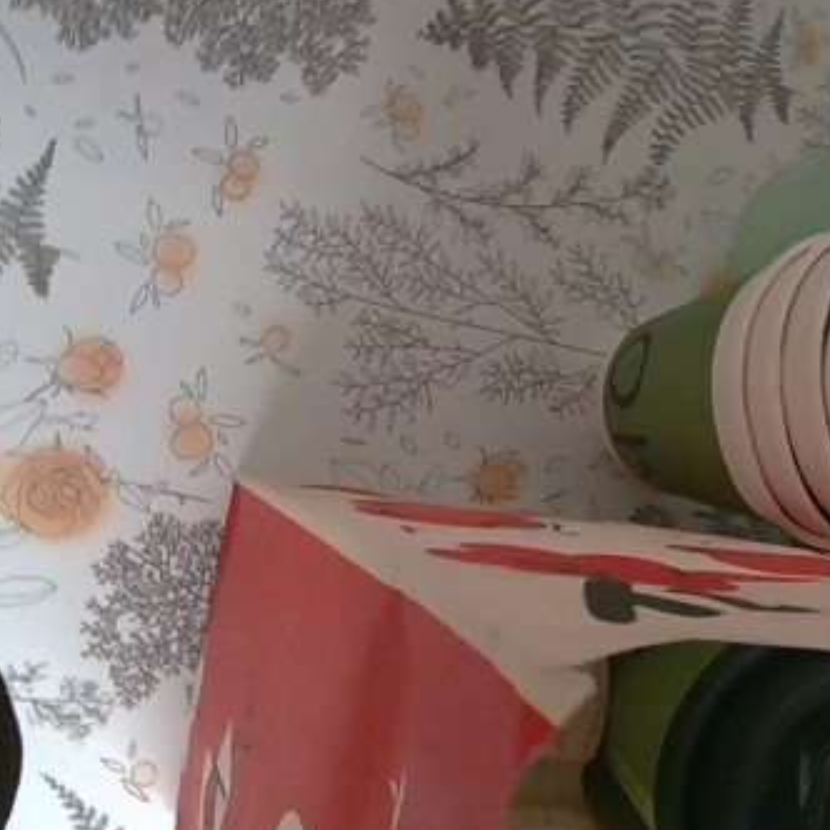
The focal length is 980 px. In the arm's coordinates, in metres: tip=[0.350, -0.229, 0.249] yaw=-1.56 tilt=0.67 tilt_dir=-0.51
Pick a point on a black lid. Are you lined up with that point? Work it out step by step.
Black lid: at (813, 808)
Going straight down, the gripper lands at: (229, 547)
Error right in the image: about 0.122 m
Error up in the image: about -0.059 m
Image right, in the arm's axes = (cos(yaw), sin(yaw)) = (cos(-1.56), sin(-1.56)) = (0.011, -1.000)
Image up, in the arm's axes = (-sin(yaw), cos(yaw)) = (1.000, 0.011)
Move = error right * image right + error up * image up = 0.122 * (0.011, -1.000) + (-0.059) * (1.000, 0.011) = (-0.058, -0.123) m
Goal = tip + move = (0.350, -0.229) + (-0.058, -0.123) = (0.292, -0.352) m
Length of the move = sqrt((-0.058)^2 + (-0.123)^2) = 0.136 m
Lined up (within 0.02 m)? 0.136 >= 0.02, so no
